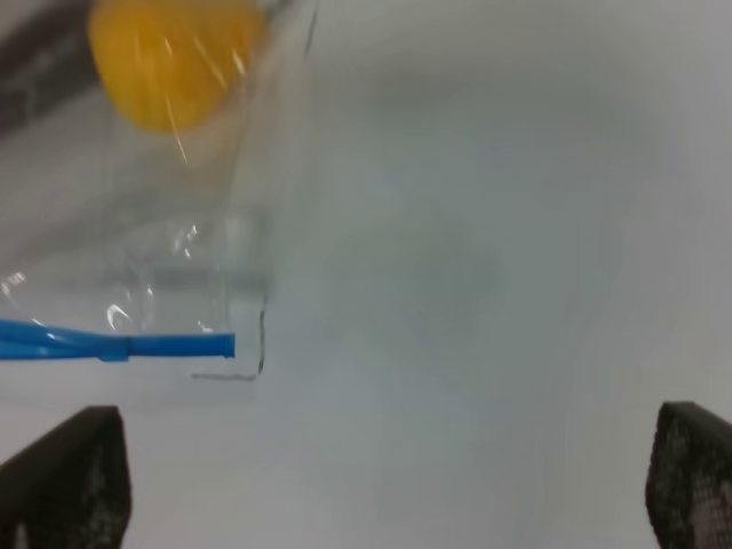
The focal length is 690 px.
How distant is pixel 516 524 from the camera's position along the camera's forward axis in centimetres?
29.3

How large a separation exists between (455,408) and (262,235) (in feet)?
0.450

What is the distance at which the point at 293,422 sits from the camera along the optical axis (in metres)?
0.329

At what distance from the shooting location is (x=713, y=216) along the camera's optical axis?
317mm

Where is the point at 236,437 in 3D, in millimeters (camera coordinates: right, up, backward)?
(-62, -76, -333)

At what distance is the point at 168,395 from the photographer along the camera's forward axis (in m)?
0.349

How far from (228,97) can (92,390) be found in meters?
0.170

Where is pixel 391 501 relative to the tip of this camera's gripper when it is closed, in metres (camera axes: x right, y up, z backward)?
(0.007, -0.068, -0.187)

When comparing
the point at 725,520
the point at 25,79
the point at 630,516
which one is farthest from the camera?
the point at 25,79

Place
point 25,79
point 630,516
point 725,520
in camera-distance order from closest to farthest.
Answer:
point 725,520, point 630,516, point 25,79

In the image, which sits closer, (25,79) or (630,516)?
(630,516)

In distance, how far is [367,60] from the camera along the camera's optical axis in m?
0.386

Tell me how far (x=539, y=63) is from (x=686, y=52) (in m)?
0.071

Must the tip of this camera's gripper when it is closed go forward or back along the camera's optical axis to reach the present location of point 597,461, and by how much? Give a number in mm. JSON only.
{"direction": "forward", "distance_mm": 174}

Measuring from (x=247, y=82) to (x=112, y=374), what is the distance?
0.174 meters

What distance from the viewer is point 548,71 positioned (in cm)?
36.0

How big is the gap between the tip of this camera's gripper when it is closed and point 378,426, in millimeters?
202

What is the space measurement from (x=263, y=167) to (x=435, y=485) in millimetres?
190

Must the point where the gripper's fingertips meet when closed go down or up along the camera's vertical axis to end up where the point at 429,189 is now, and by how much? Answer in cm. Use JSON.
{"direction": "up", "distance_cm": 7.6}

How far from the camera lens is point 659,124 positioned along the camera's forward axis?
0.337 metres

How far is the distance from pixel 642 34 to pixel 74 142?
1.045 ft

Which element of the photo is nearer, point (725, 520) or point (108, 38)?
point (725, 520)

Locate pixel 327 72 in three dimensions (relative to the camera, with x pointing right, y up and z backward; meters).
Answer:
(-0.021, 0.116, -0.389)

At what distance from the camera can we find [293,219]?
0.365 metres

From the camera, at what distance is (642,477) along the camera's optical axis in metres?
0.288

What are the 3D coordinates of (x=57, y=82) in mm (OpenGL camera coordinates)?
(-184, 117, -417)

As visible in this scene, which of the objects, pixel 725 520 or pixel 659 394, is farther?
pixel 659 394
